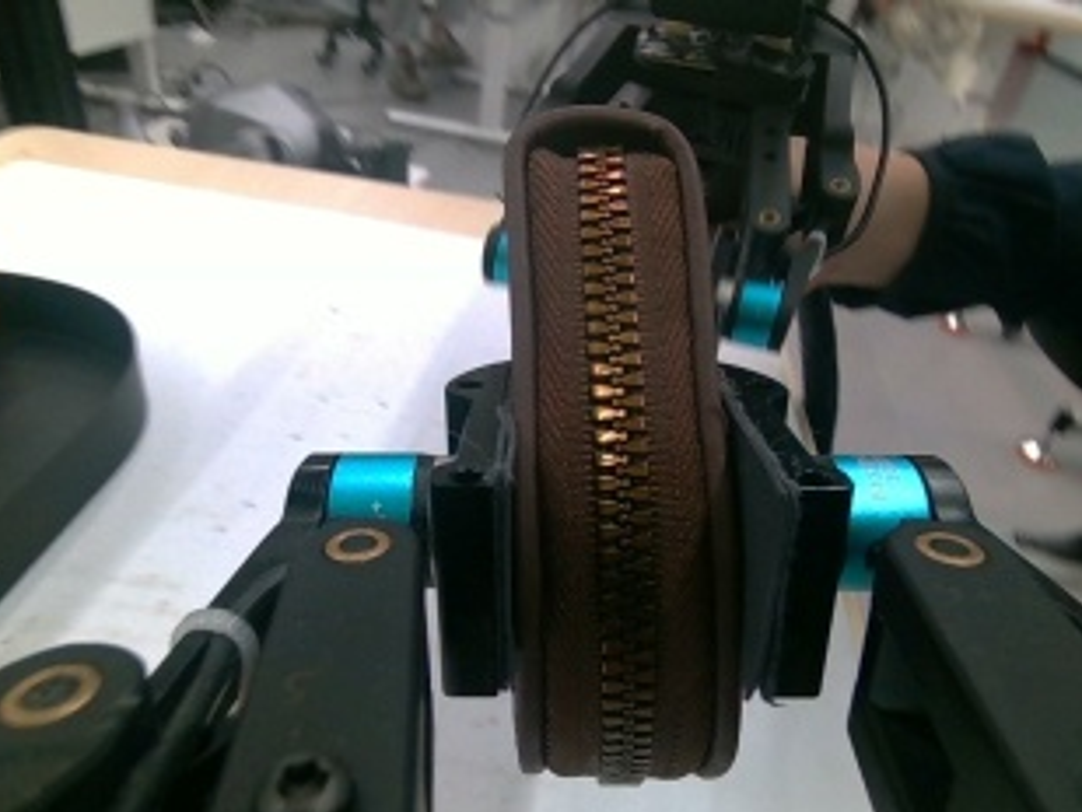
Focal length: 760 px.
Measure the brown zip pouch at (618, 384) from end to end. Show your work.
True size ≈ 9.2 cm
Edge pixels: (612, 109), (628, 781)
Size in pixels = √((628 - 612)² + (781 - 109)²) = 672 px
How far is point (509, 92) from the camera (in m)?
2.726
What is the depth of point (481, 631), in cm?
8.5
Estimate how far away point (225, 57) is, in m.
2.874
